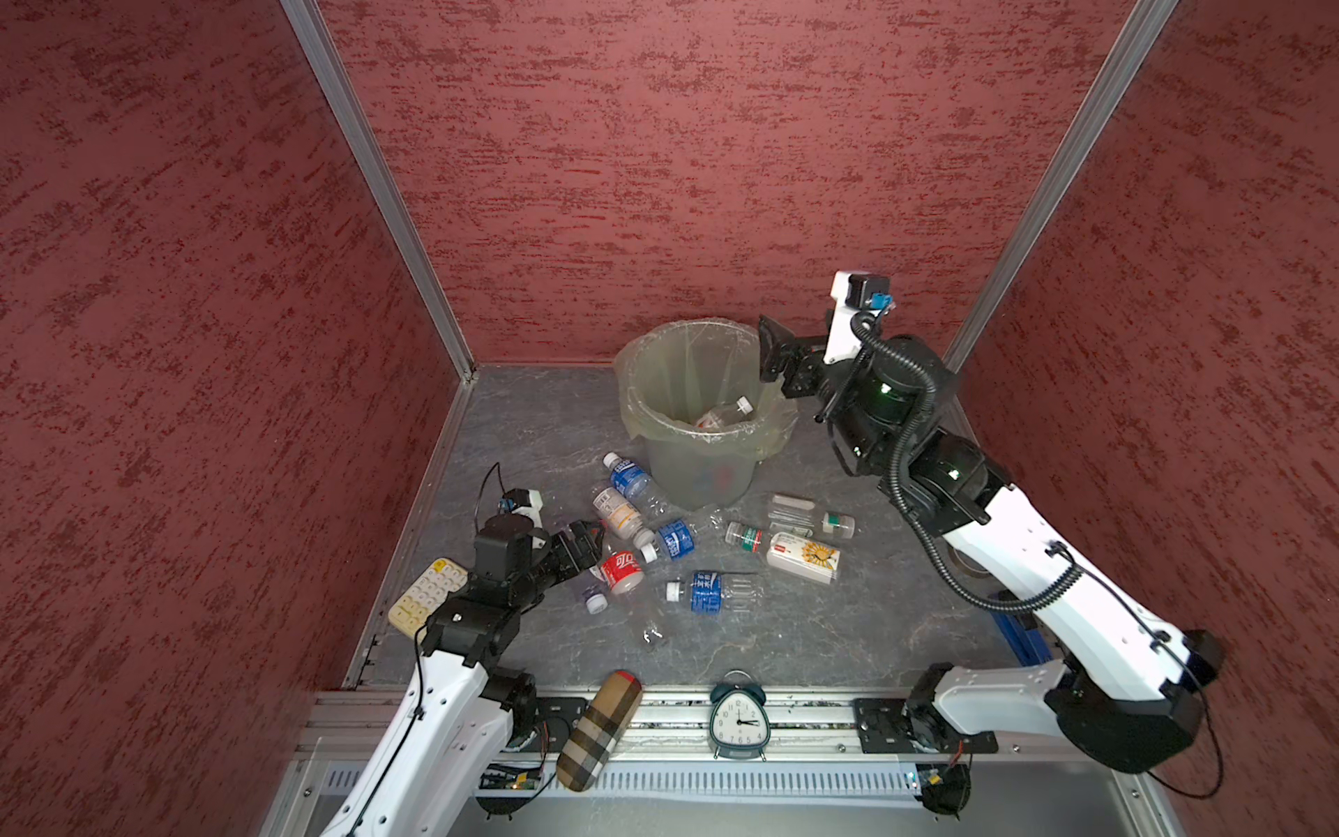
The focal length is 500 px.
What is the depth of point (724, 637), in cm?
84.4
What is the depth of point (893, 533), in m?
0.969
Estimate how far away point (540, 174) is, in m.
0.898
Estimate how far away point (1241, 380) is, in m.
0.611
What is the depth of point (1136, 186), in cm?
75.2
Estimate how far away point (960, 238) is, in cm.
100.2
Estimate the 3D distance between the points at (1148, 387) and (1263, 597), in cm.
29.2
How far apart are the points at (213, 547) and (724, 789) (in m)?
0.733
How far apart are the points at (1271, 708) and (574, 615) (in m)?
0.913
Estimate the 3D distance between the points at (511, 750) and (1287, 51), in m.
1.293
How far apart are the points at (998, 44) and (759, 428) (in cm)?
66.8
